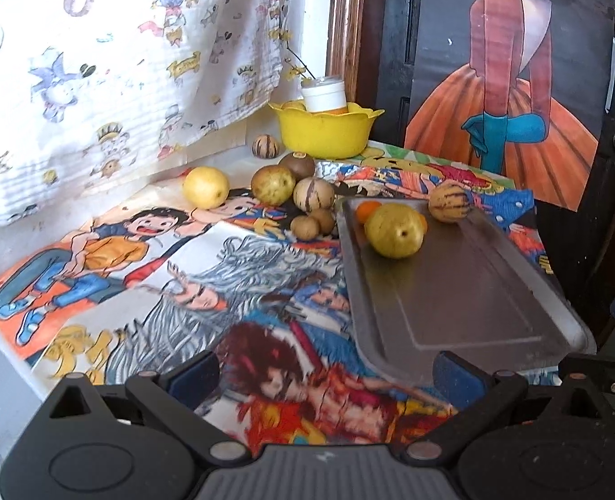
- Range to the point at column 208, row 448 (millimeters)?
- 58 millimeters from the camera.
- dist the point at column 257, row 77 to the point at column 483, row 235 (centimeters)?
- It's about 46.0 centimeters.
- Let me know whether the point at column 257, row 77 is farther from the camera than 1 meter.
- No
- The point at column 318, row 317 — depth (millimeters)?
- The point at column 318, row 317 sits about 233 millimeters away.
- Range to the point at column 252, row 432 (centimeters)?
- It's 14.6 centimeters away.
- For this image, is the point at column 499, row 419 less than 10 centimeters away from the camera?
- Yes
